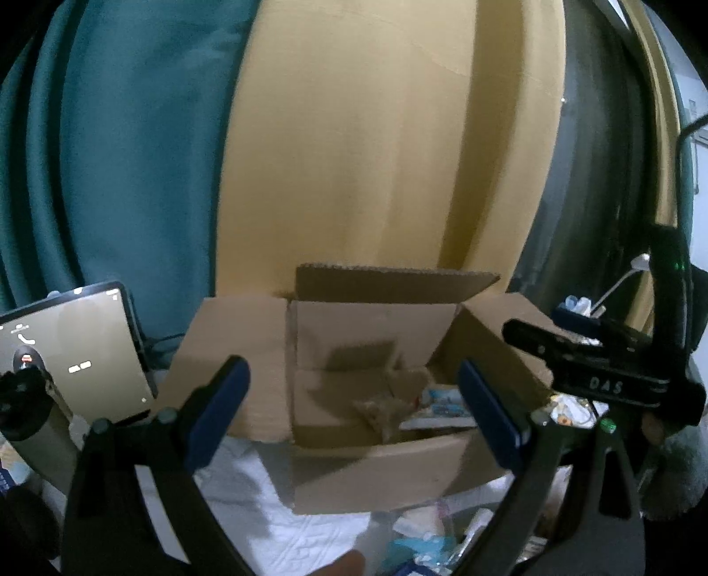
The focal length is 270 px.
1. Compute the depth of the white quilted cloth located at (265, 510) in camera coordinates.
Its depth is about 195 millimeters.
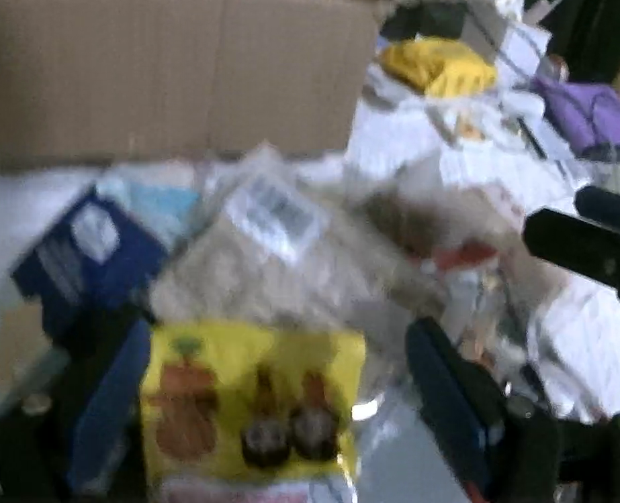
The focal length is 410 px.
2. Compute the depth of the yellow snack packet located at (252, 449) in camera coordinates.
Its depth is about 126 millimeters.
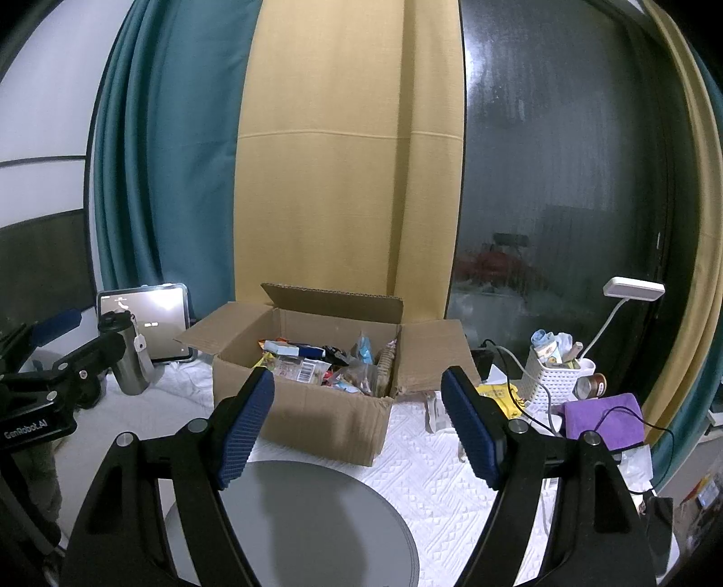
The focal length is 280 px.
3. Compute the depth of the white-covered table located at (434, 456) in camera coordinates.
Its depth is about 376 millimeters.
